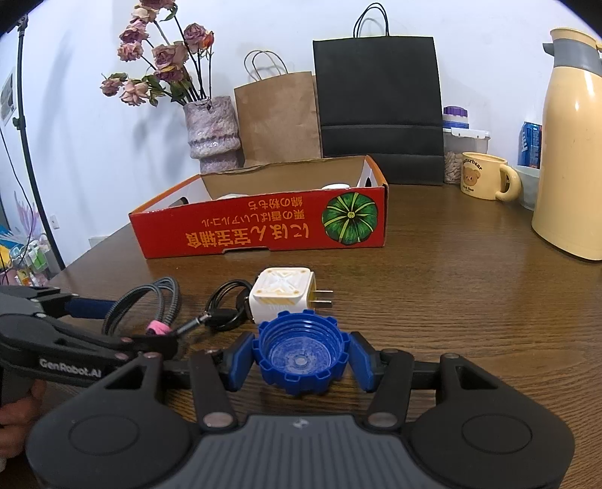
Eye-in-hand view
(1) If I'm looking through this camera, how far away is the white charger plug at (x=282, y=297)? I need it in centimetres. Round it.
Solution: 19 cm
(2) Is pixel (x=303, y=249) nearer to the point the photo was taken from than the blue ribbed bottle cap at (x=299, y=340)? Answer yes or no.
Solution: no
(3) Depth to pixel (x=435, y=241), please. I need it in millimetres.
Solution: 306 mm
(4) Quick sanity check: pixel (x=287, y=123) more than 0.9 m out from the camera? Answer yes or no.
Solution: no
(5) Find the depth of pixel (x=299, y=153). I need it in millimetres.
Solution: 602 mm
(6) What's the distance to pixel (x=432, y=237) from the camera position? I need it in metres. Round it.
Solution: 0.32 m
